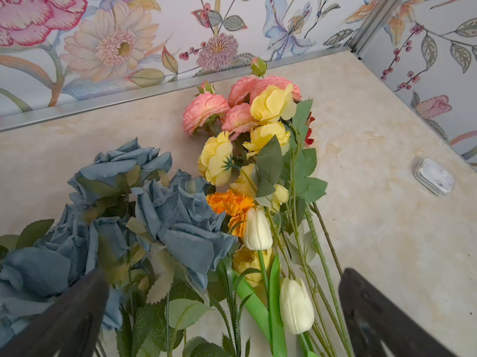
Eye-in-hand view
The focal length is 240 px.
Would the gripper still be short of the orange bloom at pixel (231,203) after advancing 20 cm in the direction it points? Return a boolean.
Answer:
false
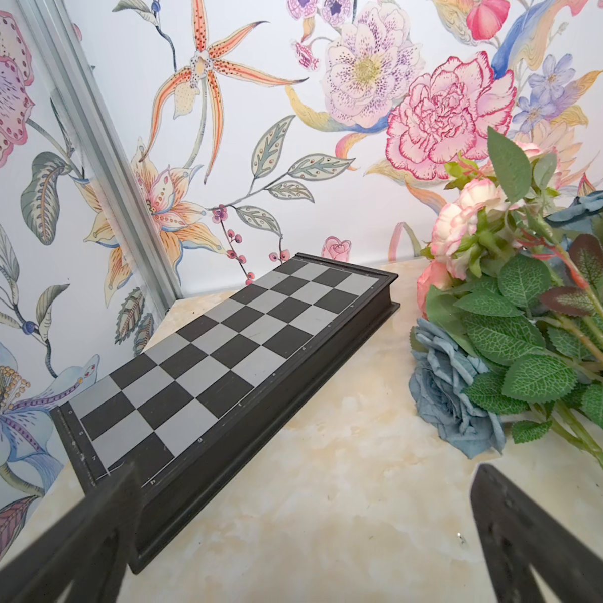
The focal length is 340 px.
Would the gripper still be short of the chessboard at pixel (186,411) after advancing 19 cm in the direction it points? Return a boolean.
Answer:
false
